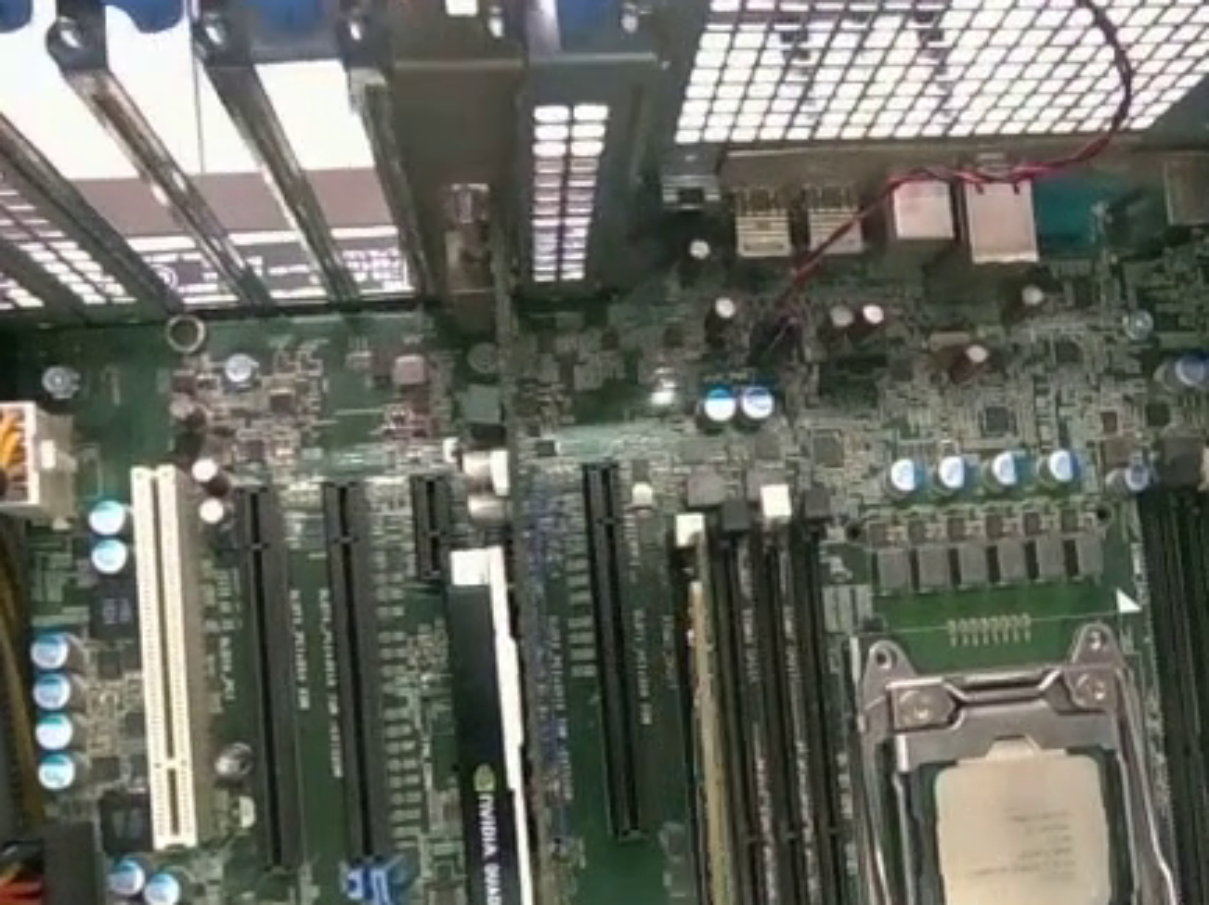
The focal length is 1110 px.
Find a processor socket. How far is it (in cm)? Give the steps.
Pixel: (1007, 822)
Opposite edges: (863, 851), (1154, 823)
Span in the image = √((1154 − 863)² + (851 − 823)²) = 292 px
Actual span ≈ 7.6 cm
Distance = focal length × actual span / span in the image = 1110 × 7.6 / 292 = 28.9 cm
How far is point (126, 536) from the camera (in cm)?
25.5
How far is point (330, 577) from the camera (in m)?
0.260
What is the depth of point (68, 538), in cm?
25.6
